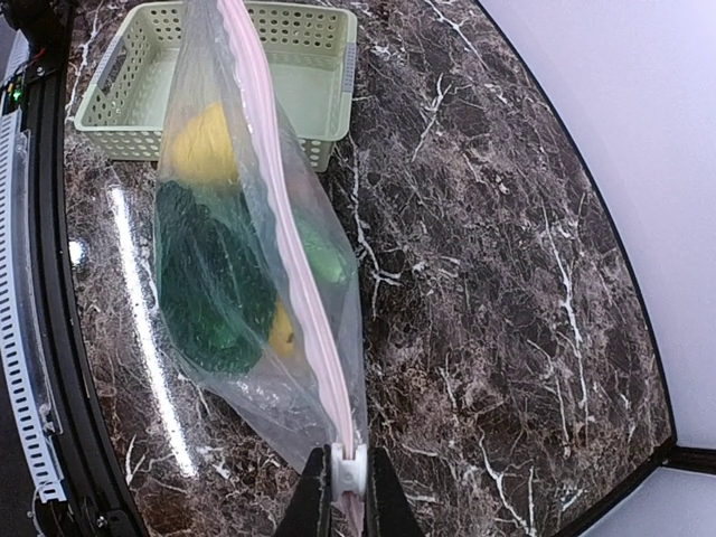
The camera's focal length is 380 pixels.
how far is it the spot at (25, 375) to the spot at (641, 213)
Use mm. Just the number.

829

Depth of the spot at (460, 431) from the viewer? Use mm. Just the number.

378

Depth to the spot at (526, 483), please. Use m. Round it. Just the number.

0.37

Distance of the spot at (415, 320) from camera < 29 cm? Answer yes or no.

No

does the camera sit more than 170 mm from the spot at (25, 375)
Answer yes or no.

Yes

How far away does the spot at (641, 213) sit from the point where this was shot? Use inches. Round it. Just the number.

17

